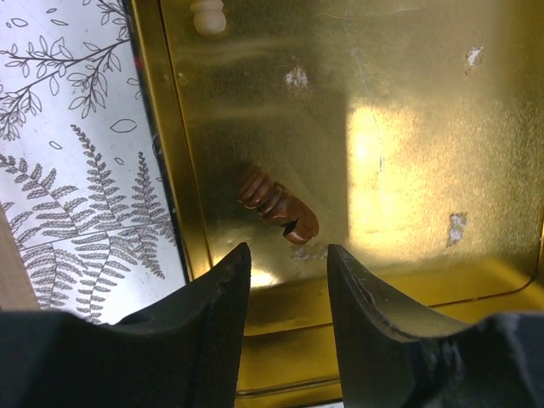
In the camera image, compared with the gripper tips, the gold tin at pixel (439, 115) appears higher.
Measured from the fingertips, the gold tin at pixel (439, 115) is 9.0 centimeters away.
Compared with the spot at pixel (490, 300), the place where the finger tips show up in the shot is higher.
